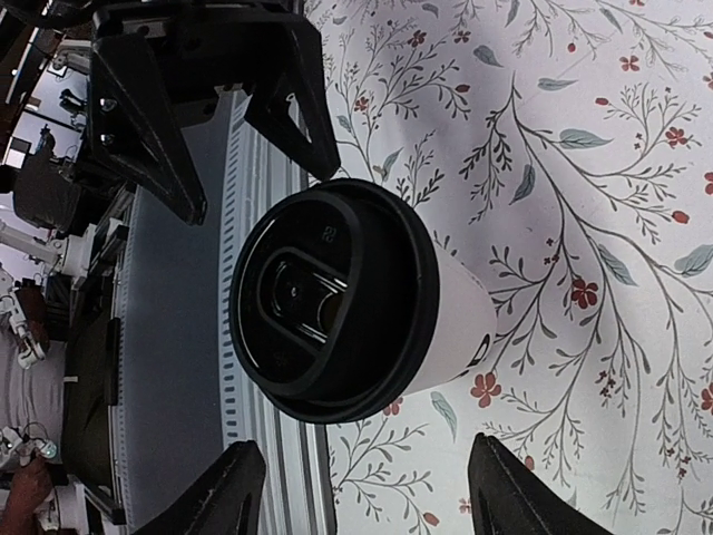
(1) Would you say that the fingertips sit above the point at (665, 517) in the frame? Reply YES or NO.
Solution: YES
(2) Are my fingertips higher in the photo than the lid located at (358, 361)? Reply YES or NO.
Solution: NO
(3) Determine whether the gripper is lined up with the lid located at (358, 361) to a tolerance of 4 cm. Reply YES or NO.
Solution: YES
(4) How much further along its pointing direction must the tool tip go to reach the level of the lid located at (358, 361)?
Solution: 2.1 cm
